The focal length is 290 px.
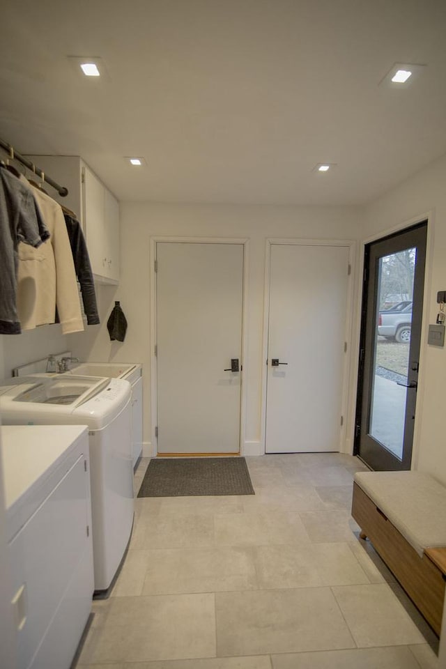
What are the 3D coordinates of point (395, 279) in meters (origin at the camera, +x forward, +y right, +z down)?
(2.46, 1.44, -0.46)

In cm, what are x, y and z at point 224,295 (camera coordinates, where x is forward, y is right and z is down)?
(290, 2, -38)

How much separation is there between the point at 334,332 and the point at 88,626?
277 cm

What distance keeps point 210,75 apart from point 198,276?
170 cm

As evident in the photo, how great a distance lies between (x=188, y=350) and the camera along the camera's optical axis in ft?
9.65

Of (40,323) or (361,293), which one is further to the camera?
(361,293)

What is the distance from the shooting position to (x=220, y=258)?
9.42 ft

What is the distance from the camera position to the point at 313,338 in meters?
2.98

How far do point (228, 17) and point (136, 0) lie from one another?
31 cm

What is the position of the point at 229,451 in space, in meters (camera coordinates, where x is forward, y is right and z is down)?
(3.04, 0.07, 1.21)

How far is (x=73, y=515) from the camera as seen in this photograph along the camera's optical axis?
48.0 inches

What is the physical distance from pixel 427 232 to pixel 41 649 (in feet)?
9.38

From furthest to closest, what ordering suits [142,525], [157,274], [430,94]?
[157,274], [142,525], [430,94]

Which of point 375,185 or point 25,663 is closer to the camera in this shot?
point 25,663

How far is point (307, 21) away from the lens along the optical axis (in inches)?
40.3

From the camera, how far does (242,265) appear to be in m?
2.88

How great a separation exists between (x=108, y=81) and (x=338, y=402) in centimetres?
307

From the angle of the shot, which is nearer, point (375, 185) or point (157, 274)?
point (375, 185)

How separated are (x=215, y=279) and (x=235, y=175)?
3.11ft

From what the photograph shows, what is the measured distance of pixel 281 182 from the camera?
92.5 inches

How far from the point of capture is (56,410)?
1431 millimetres

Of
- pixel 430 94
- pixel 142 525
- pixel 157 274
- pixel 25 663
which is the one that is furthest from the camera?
pixel 157 274

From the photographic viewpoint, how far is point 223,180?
7.63ft
